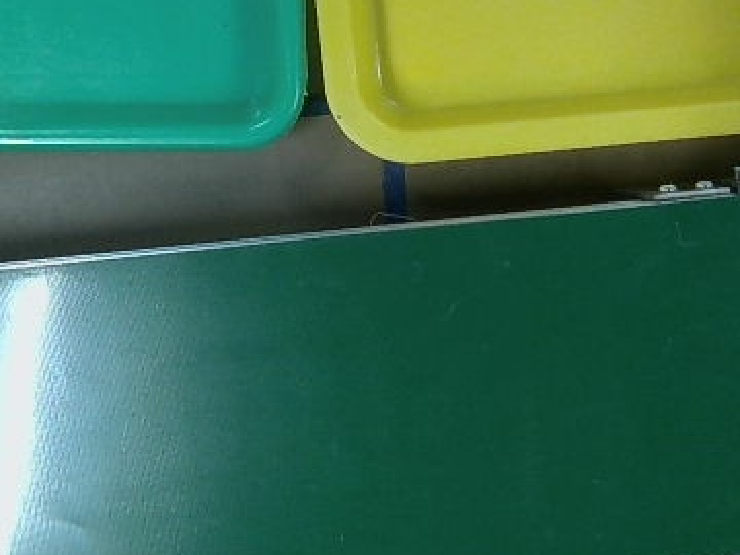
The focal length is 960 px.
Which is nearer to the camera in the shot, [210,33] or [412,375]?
[412,375]

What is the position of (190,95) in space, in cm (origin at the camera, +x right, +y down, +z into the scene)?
(-8.1, -8.2, 43.5)

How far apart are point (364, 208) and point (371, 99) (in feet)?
0.178

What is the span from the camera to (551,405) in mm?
387

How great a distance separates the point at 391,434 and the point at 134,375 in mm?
106

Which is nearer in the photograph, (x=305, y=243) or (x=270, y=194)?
(x=305, y=243)

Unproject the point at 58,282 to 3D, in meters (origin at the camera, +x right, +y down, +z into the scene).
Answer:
(-0.122, 0.002, 0.385)

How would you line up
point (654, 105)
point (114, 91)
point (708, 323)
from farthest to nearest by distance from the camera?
point (114, 91)
point (654, 105)
point (708, 323)

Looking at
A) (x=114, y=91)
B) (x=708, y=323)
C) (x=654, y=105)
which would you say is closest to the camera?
(x=708, y=323)

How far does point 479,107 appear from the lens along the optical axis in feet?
1.412

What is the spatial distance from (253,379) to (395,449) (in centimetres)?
6.4

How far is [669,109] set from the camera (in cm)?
40.5

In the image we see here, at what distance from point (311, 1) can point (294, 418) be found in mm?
181

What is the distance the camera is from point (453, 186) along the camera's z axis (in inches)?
17.37

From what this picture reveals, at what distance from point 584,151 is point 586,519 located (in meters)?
0.165

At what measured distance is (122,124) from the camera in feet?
1.384

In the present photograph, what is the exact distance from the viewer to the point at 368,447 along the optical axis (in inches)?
15.42

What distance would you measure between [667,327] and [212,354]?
183 mm

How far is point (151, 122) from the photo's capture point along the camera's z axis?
0.421m

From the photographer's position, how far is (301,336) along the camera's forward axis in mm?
386

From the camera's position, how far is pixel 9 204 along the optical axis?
44.8 centimetres

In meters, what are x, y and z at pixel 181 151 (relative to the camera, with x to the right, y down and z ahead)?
(-0.086, -0.058, 0.442)

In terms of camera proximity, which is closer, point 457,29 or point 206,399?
point 206,399
